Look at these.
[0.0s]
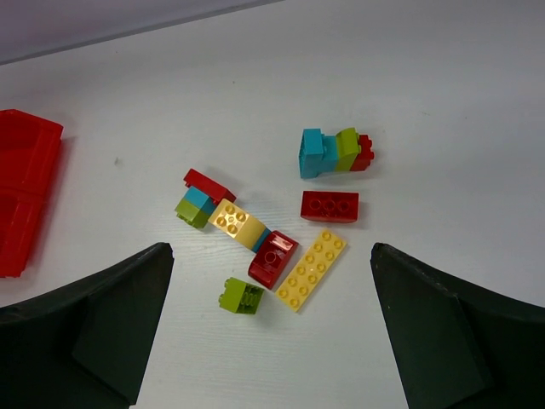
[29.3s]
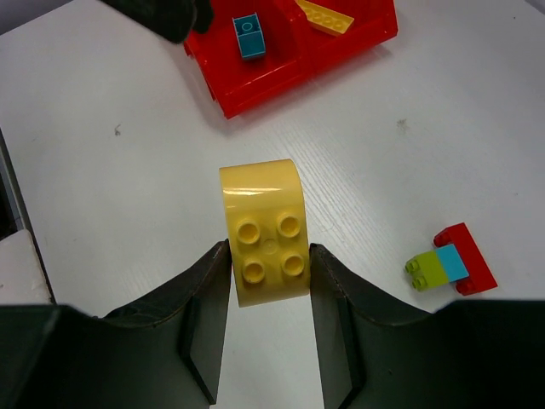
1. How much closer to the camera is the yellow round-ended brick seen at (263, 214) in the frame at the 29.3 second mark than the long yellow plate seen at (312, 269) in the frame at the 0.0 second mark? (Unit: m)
0.237
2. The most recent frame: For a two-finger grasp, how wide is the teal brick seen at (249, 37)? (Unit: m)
0.033
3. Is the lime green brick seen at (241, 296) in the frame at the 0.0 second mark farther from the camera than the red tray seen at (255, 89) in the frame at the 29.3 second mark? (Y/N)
N
